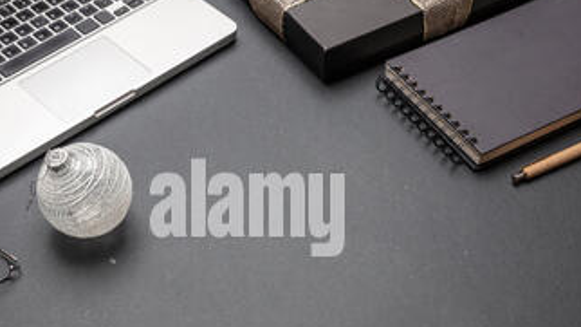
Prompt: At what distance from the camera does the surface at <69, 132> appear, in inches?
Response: 47.8 in

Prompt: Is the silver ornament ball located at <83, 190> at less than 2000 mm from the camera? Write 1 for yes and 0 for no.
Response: 1

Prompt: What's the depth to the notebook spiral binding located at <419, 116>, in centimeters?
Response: 122.6 cm

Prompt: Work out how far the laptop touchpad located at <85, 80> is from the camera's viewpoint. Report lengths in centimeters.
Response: 124.5 cm

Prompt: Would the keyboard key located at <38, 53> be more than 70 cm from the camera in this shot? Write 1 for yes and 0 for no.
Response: 1

